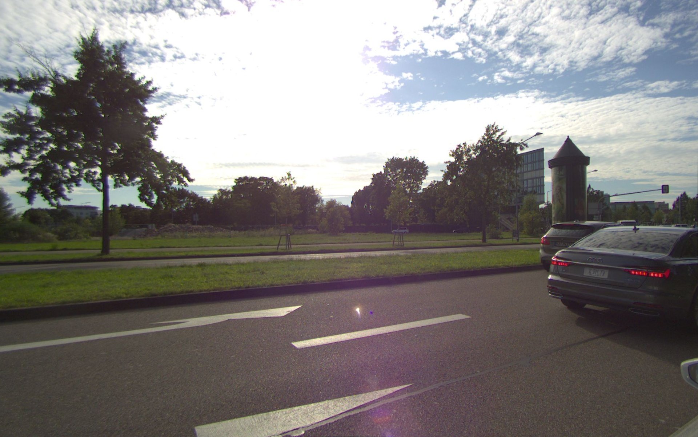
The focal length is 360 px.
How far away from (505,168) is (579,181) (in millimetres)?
16752

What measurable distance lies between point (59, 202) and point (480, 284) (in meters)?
21.4

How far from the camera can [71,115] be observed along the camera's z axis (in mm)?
17029

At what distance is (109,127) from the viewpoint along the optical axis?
16.7m

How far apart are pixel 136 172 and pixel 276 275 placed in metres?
14.2

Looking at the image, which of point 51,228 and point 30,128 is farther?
point 51,228

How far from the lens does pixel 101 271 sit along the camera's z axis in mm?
8414

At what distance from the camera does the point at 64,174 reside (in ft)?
62.5

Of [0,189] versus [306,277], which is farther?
[0,189]

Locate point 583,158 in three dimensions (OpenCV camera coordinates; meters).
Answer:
(10.69, -2.78, 16.48)

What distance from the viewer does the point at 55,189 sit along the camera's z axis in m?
18.8

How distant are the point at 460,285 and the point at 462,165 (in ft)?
84.0

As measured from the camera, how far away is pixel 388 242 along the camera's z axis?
31.2m

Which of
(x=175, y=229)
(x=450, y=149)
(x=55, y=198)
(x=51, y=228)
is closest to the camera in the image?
(x=55, y=198)

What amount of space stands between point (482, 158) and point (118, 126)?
93.1ft

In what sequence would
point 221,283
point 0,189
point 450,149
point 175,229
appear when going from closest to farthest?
point 221,283, point 450,149, point 175,229, point 0,189

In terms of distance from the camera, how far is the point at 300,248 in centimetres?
2282

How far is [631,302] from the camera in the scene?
459 cm

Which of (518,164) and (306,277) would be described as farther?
(518,164)

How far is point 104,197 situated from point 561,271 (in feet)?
68.3

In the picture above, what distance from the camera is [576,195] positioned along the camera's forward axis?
1660 centimetres

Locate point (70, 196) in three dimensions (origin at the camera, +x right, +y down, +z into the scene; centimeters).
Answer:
(-1535, -132, 1953)

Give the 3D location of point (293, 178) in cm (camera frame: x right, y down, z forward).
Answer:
(-381, -266, 2347)
